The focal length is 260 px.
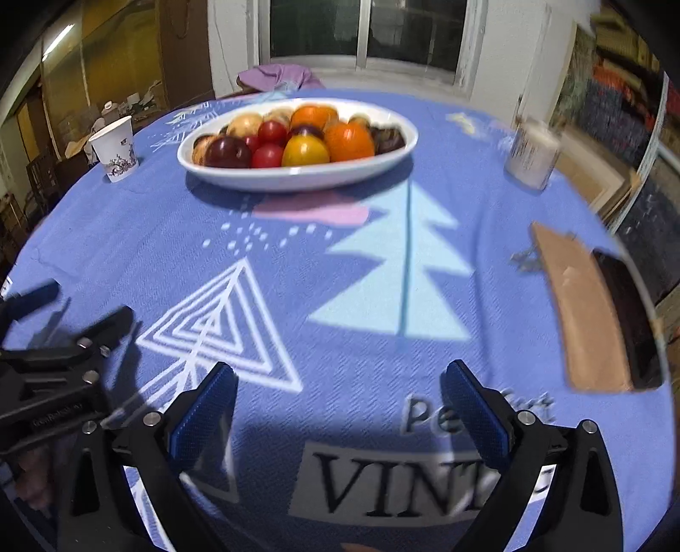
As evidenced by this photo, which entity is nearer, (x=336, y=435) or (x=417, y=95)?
(x=336, y=435)

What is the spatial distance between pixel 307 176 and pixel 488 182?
21.8 cm

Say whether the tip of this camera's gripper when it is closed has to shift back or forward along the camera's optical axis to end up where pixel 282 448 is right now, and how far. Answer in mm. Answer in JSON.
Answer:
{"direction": "back", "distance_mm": 34}

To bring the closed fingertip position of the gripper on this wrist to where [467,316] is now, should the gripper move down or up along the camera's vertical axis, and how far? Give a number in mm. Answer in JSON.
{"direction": "up", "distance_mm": 21}

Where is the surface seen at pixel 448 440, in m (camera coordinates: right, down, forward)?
(0.049, 0.069, 0.097)

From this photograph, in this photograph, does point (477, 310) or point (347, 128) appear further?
point (347, 128)

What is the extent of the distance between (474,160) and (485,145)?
94 millimetres

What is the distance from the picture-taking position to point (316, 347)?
0.13 metres

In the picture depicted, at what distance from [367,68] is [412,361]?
1509 millimetres

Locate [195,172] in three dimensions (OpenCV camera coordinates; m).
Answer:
(-0.113, -0.091, 0.166)

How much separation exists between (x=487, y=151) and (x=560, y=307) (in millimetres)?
293

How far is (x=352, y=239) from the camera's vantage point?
0.18 metres

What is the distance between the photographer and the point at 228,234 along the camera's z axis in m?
0.17

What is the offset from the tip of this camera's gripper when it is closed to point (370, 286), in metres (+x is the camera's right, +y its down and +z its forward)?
(0.016, -0.038, 0.023)

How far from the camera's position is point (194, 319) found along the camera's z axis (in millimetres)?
133

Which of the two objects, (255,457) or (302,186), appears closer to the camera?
(255,457)

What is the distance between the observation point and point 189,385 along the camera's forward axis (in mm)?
110

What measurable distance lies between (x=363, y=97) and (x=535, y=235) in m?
0.45

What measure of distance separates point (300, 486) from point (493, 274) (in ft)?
0.56

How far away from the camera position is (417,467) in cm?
9.0

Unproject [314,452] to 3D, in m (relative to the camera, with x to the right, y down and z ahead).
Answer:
(-0.012, 0.069, 0.095)

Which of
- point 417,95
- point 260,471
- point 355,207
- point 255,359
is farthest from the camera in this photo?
point 417,95

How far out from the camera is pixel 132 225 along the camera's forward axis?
0.18 metres

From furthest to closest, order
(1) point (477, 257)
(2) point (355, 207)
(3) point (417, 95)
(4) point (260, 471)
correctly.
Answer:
(3) point (417, 95) > (2) point (355, 207) > (1) point (477, 257) > (4) point (260, 471)

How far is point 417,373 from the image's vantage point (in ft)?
0.39

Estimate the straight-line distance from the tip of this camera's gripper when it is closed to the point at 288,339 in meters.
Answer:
0.03

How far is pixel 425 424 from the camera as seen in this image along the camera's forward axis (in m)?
0.10
